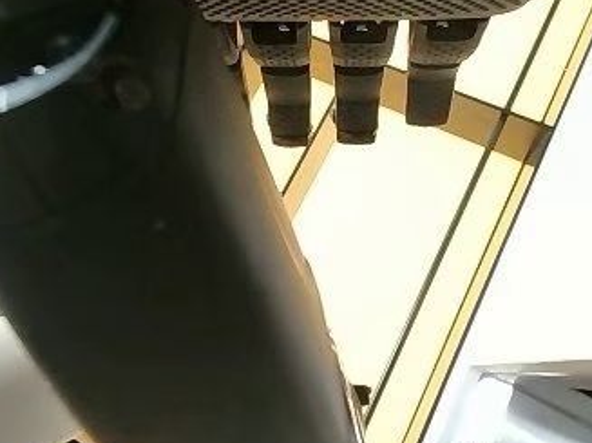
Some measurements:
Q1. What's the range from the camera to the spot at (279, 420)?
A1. 0.08 meters

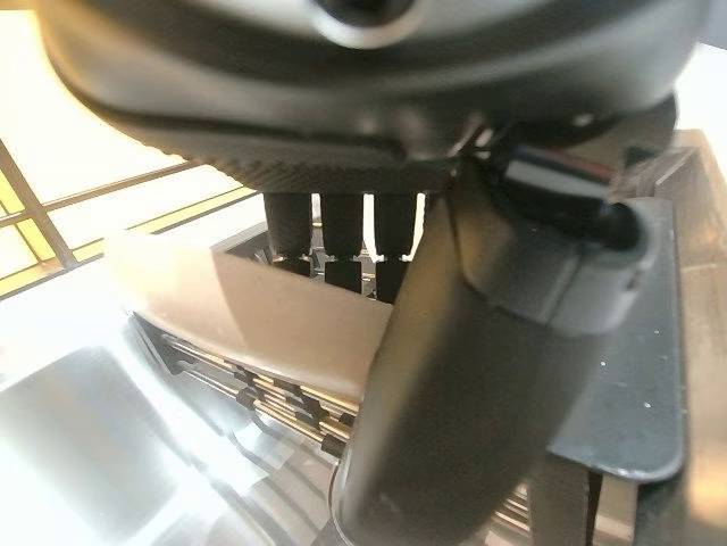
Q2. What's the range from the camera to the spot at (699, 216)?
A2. 0.14 meters

